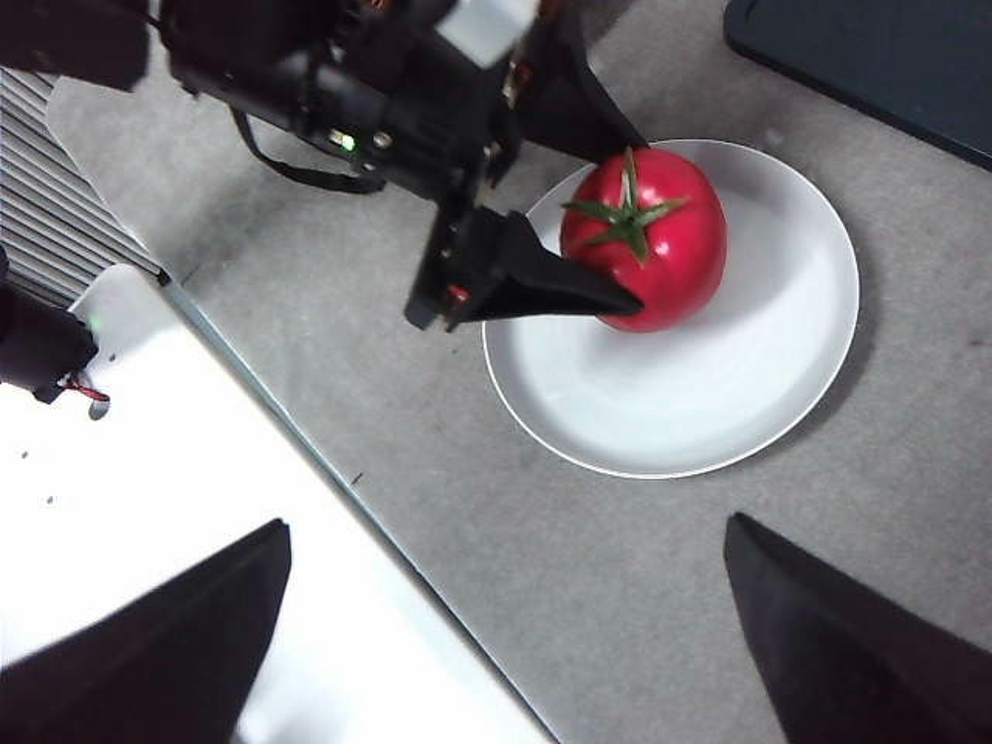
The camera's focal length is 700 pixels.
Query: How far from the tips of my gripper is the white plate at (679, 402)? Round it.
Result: 24 cm
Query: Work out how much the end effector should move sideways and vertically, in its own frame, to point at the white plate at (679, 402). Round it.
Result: right: 8 cm and down: 7 cm
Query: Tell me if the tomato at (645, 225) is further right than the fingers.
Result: yep
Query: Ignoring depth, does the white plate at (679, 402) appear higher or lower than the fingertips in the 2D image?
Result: higher
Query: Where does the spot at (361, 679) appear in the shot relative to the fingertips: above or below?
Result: below
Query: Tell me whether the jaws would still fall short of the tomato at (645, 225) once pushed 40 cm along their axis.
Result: nope
